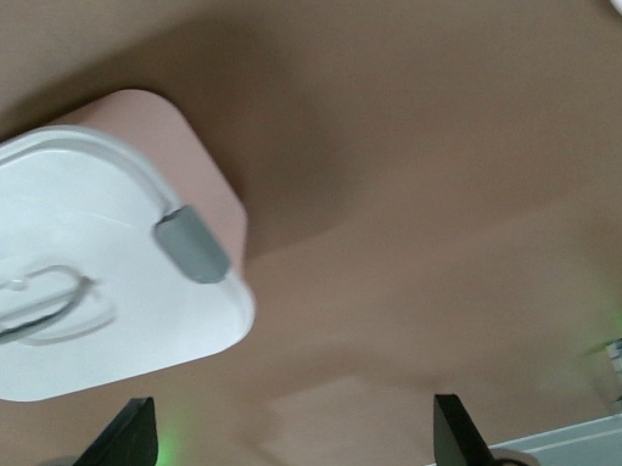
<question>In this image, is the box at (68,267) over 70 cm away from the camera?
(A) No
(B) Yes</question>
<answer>A</answer>
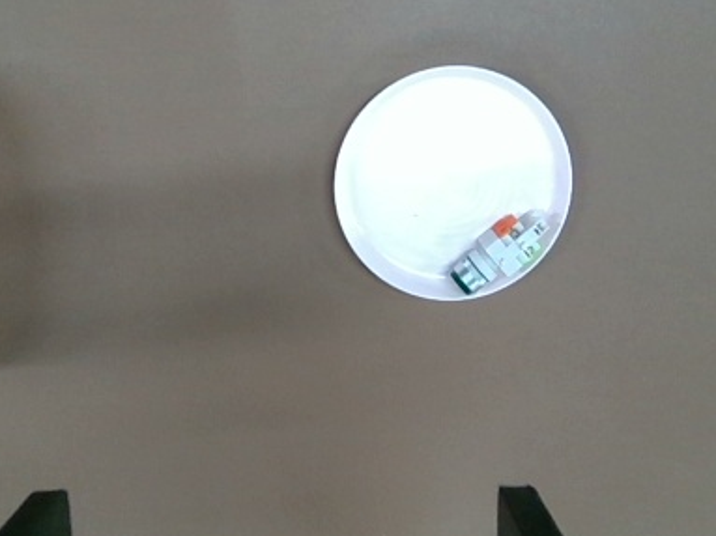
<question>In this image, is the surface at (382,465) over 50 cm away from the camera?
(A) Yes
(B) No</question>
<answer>A</answer>
